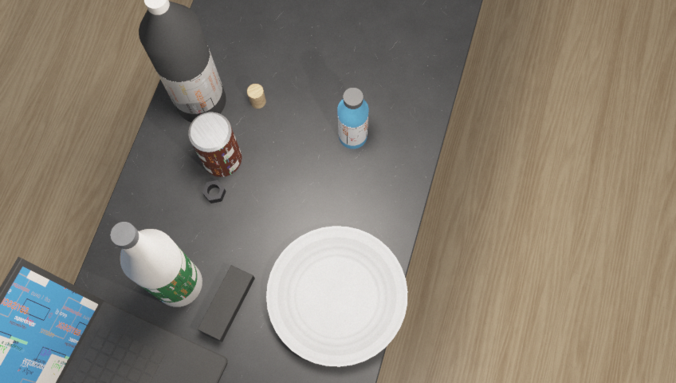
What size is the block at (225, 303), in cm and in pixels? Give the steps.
Real size ≈ 11.0 cm
Opposite edges: (210, 335), (243, 270)
Size in the image = √((243 - 210)² + (335 - 270)²) = 73 px
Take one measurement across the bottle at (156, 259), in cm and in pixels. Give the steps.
Real size ≈ 7.3 cm
Opposite edges: (134, 282), (174, 242)
Size in the image = √((174 - 134)² + (282 - 242)²) = 57 px
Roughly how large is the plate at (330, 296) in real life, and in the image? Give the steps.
Real size ≈ 21.8 cm
Opposite edges: (266, 296), (406, 296)
Size in the image = 406 - 266 = 140 px
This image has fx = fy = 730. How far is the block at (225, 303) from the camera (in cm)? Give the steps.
Distance = focal length · real size / size in the image = 730 · 11.0 / 73 = 110.0 cm
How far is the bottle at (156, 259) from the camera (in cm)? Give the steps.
Distance = focal length · real size / size in the image = 730 · 7.3 / 57 = 93.5 cm
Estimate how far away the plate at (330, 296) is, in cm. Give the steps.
Distance = focal length · real size / size in the image = 730 · 21.8 / 140 = 113.7 cm
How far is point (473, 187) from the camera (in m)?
1.981
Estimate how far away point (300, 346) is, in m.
1.117
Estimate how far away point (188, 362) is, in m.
1.119
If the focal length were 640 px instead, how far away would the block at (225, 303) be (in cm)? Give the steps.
Distance = focal length · real size / size in the image = 640 · 11.0 / 73 = 96.4 cm
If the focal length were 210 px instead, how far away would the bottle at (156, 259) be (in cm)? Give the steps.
Distance = focal length · real size / size in the image = 210 · 7.3 / 57 = 26.9 cm
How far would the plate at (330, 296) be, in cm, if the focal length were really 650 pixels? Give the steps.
Distance = focal length · real size / size in the image = 650 · 21.8 / 140 = 101.2 cm
